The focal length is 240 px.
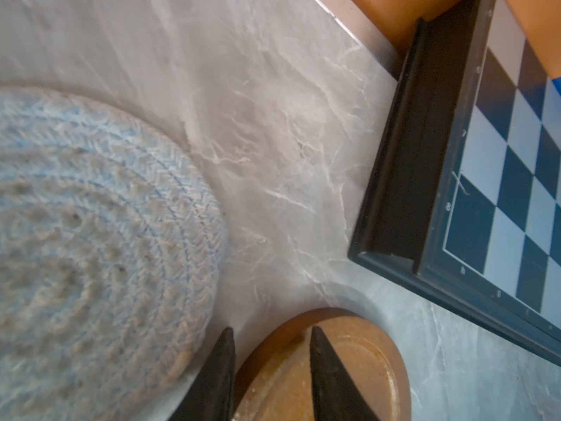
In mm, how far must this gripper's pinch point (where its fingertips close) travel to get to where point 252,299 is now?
18

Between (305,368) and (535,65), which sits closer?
(305,368)

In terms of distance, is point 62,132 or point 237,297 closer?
point 62,132

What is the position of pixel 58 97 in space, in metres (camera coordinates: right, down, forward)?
(-0.070, -0.034, 0.072)

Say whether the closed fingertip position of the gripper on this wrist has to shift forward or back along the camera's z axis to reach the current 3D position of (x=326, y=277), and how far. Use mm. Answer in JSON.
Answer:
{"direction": "forward", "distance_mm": 28}

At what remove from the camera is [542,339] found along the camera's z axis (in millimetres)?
153

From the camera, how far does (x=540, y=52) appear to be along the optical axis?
15.4cm

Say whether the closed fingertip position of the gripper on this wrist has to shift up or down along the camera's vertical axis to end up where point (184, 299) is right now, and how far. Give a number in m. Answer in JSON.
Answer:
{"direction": "up", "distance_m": 0.018}

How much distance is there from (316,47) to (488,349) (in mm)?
246

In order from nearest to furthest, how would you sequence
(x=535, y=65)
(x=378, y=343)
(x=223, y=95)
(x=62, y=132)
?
(x=62, y=132), (x=223, y=95), (x=378, y=343), (x=535, y=65)

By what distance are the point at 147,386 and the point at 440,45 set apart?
0.209 meters

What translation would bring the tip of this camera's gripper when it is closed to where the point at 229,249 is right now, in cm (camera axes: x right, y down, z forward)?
(-1.8, -3.4, 0.4)

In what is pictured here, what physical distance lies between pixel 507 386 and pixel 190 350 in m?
0.271

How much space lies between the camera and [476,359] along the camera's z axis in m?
0.187

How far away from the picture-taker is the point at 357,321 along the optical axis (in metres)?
0.117

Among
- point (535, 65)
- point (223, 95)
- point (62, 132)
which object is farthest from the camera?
point (535, 65)

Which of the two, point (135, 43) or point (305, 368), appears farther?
point (305, 368)

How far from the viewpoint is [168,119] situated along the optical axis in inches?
3.50

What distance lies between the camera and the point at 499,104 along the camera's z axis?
132mm

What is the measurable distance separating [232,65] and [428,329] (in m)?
0.187

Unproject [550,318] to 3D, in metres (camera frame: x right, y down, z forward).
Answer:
(0.170, 0.064, 0.156)

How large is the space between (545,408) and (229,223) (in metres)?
0.360

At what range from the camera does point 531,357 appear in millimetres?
231

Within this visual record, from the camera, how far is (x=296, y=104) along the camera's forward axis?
11.6 centimetres

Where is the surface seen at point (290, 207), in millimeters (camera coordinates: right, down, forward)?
(4, -1, 113)

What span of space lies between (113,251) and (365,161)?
0.126m

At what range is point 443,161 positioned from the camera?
108mm
